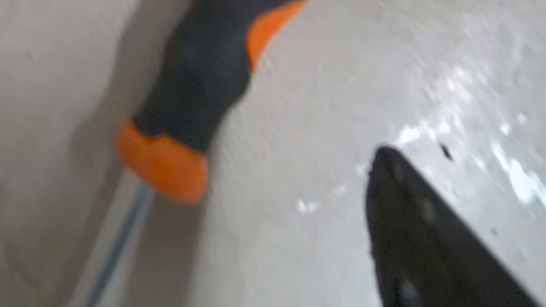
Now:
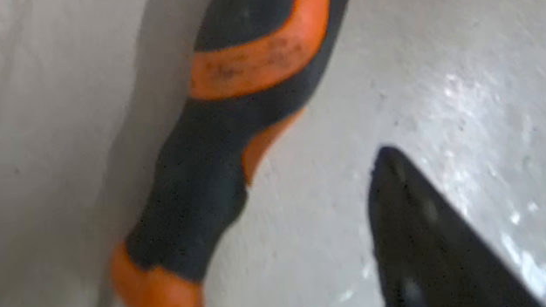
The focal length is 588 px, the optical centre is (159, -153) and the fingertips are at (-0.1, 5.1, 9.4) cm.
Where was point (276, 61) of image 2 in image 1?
out of view
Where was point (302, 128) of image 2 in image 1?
[304, 25]
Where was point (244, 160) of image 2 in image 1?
[250, 43]
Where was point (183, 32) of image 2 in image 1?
out of view
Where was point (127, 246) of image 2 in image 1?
[136, 120]
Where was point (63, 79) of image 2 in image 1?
out of view
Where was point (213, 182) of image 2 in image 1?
[220, 59]
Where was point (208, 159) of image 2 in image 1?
[215, 38]
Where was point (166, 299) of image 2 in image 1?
[172, 166]
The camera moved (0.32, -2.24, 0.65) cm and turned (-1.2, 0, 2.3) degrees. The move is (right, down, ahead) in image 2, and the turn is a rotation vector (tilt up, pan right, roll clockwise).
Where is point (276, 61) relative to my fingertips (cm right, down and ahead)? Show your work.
Same point in image 1: out of view, so can't triangulate
Estimated depth ≈ 11.0 cm
Right of the camera ≈ 2.2 cm
Down from the camera ≈ 3.8 cm
From the fingertips = (right, down, depth) - fingertips = (2.2, 3.8, 11.0) - (-0.1, 5.1, 9.4) = (2.3, -1.3, 1.6) cm
Between the fingers? no
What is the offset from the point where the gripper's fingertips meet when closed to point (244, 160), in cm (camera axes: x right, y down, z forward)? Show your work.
Same point in image 1: (250, 43)
Lens distortion: small
With the camera's turn undone = (250, 43) rotated by (1.2, 0, -2.3) degrees = (257, 26)
Shift in y = 26 - 160 = -134 px
Pixels from centre = 26 - (-153) = 179 px
Depth = (focal length × move down - pixels from centre × move ahead) / shift = (588 × (-2.24) - 179 × 0.65) / (-134) = (-1317.12 - 116.35) / (-134) = -1433.47 / (-134) = 10.7 cm
Right of the camera ≈ 1.6 cm
Down from the camera ≈ 5.4 cm
From the fingertips = (right, down, depth) - fingertips = (1.6, 5.4, 10.7) - (-0.1, 5.1, 9.4) = (1.7, 0.3, 1.3) cm
Between the fingers? maybe
